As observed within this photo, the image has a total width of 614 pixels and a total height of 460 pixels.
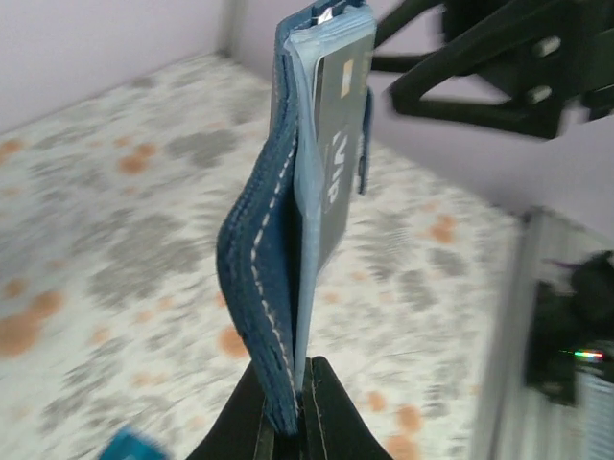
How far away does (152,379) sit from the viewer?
1.306 ft

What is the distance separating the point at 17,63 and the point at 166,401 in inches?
18.62

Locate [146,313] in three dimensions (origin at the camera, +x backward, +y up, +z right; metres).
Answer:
(-0.441, -0.091, -0.175)

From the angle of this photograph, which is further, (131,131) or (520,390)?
(131,131)

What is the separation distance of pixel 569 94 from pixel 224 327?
381 millimetres

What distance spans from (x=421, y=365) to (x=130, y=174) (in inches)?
17.96

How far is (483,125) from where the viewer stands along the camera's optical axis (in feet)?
0.662

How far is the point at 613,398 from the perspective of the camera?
552 mm

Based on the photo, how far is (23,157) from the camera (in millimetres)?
531

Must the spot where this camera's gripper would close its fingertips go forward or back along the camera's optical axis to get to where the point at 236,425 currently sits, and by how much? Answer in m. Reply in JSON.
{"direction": "back", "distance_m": 0.034}

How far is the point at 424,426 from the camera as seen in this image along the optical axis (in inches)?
17.77

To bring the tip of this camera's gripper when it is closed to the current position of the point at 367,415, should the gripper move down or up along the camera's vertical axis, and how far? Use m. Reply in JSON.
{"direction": "down", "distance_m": 0.161}

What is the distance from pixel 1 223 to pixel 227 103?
0.425m

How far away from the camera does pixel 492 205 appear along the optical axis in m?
0.779

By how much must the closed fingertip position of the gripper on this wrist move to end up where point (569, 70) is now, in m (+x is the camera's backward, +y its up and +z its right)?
(-0.084, 0.101, 0.114)

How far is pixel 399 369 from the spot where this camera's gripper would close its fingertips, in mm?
430

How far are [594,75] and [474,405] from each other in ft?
1.347

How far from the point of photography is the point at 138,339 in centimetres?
42.0

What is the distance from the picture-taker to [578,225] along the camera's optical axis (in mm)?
807

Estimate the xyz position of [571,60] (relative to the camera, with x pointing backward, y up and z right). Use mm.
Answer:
(-176, 70, 109)

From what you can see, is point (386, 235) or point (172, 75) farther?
point (172, 75)

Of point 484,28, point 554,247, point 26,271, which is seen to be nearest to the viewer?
point 484,28

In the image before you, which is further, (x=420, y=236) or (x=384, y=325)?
(x=420, y=236)

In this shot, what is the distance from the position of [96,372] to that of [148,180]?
277 millimetres

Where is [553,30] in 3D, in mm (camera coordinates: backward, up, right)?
(-170, 80, 98)

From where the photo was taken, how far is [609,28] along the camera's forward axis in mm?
174

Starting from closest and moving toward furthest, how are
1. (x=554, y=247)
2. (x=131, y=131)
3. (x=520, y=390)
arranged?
1. (x=520, y=390)
2. (x=131, y=131)
3. (x=554, y=247)
